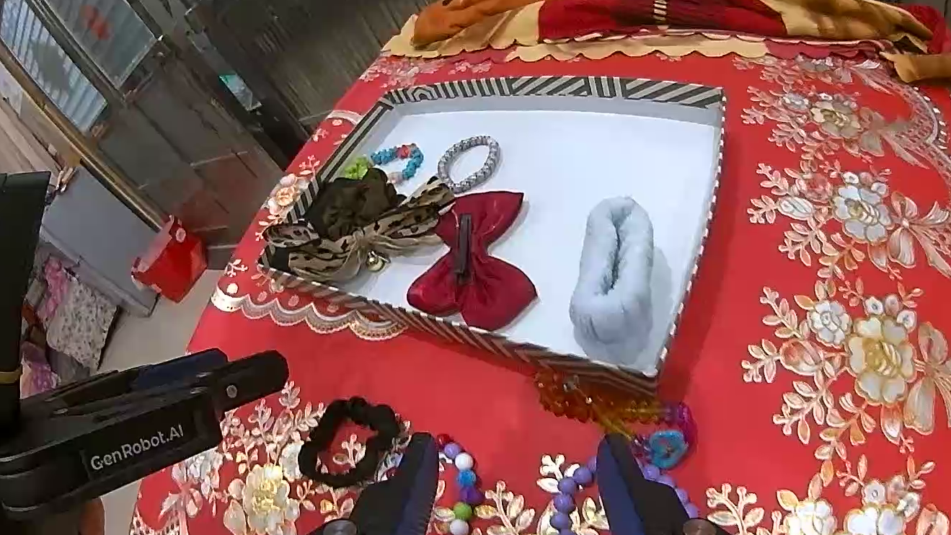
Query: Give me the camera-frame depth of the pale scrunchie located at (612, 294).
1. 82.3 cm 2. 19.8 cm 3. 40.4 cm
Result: 2.
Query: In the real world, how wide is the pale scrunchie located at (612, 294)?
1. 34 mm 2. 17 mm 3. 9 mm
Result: 1.
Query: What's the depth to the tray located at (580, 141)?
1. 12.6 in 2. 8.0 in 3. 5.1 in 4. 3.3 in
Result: 1.
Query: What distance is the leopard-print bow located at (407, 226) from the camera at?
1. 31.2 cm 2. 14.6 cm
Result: 1.
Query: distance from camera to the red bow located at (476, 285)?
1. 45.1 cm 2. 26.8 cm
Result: 2.
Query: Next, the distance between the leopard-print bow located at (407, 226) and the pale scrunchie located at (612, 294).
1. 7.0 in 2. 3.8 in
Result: 1.
